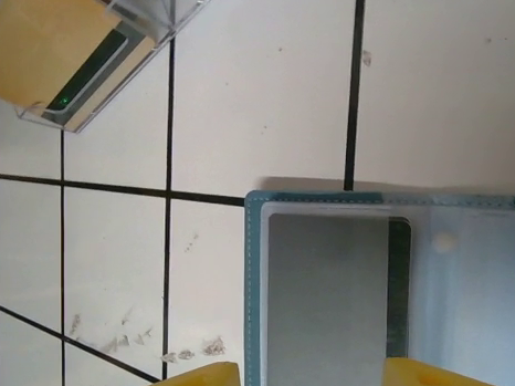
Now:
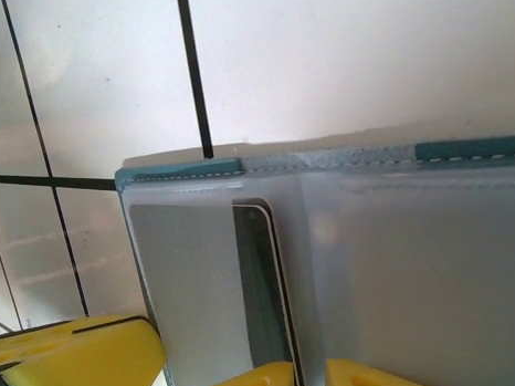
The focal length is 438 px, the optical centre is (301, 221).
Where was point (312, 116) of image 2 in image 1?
[440, 172]
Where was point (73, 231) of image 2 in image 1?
[178, 235]
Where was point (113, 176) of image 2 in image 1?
[244, 195]
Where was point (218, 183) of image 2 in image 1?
[363, 206]
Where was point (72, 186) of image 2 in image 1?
[191, 199]
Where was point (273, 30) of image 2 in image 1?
[422, 118]
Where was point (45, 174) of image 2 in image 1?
[163, 187]
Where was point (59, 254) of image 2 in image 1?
[149, 256]
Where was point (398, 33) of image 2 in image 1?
[510, 134]
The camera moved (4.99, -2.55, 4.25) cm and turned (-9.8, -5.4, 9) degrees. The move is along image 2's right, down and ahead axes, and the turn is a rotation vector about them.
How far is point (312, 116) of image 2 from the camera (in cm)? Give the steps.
Match in image 1: (440, 172)
Lens distortion: small
With the camera's turn undone = (440, 172) rotated by (9.8, 5.4, -9) degrees = (477, 64)
Disparity in x = 477 - 312 = 165 px
Pixels from centre = 477 - 301 = 176 px
Depth = (focal length × move right - pixels from centre × move ahead) / disparity = (438 × 4.99 - 176 × 4.25) / 165 = (2185.62 - 748) / 165 = 1437.62 / 165 = 8.7 cm
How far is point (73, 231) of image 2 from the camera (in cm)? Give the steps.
Match in image 1: (178, 235)
Lens distortion: small
With the camera's turn undone = (178, 235) rotated by (9.8, 5.4, -9) degrees = (219, 176)
Disparity in x = 219 - 73 = 146 px
Pixels from centre = 219 - 301 = -82 px
Depth = (focal length × move right - pixels from centre × move ahead) / disparity = (438 × 4.99 - (-82) × 4.25) / 146 = (2185.62 - (-348.5)) / 146 = 2534.12 / 146 = 17.4 cm
